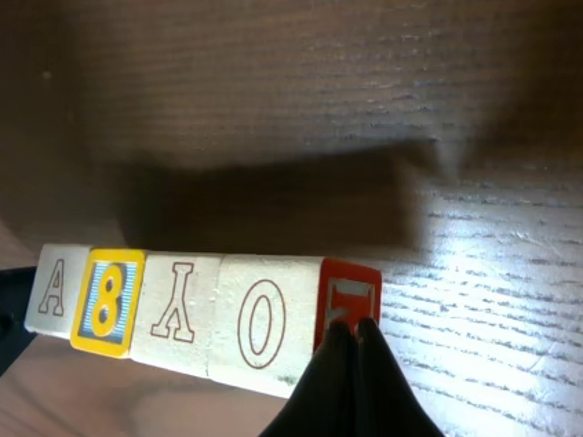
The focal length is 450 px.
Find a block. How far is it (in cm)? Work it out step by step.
Location: (174, 313)
Edges: (168, 368), (182, 254)
Apparent size = √((182 − 168)² + (368 − 254)²) = 115 px
Physical size ≈ 3.1 cm
Depth = focal length × physical size / apparent size = 450 × 3.1 / 115 = 12.1 cm
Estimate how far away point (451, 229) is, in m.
0.126
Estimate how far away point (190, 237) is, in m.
0.168
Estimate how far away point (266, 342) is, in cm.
10.4
